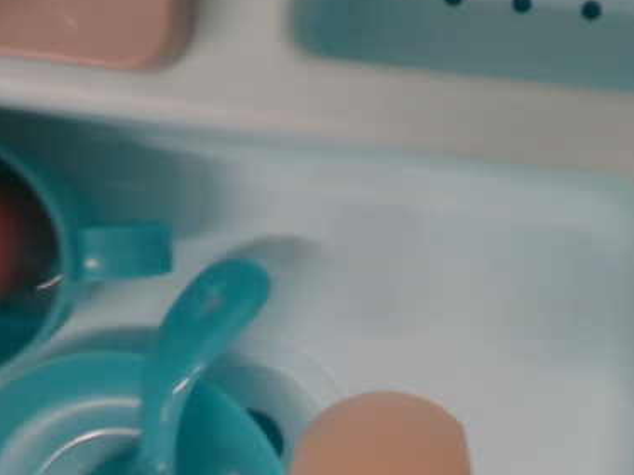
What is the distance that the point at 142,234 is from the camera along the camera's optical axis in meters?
0.243

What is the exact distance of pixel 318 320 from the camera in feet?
0.889

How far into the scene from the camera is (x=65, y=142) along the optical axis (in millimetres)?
269

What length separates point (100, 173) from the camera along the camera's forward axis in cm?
27.2

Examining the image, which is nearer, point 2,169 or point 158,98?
point 158,98

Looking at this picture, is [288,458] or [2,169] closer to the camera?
[2,169]

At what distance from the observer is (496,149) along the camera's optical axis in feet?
0.664

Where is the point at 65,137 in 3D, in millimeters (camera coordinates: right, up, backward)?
(-64, 25, -268)

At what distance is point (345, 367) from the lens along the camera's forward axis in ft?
0.892

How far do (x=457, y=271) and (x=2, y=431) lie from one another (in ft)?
0.415

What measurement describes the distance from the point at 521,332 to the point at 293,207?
2.65 inches

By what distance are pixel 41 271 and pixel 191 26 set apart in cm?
9.1

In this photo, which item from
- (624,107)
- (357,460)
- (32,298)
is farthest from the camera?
(32,298)

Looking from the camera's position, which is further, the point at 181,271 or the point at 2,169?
the point at 181,271

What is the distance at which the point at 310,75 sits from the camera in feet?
0.669

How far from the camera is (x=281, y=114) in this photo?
0.676 ft

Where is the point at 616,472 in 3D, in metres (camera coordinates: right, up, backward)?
(0.077, -0.061, -0.262)

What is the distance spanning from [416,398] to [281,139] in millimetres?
67

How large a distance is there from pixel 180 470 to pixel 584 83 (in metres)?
0.136

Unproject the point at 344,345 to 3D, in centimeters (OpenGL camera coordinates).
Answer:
(0.7, -2.9, -27.1)

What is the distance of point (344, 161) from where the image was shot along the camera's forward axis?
262 mm

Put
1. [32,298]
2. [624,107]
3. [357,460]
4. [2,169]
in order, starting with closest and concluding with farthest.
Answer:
[357,460] < [624,107] < [2,169] < [32,298]

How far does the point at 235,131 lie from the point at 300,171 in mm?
56
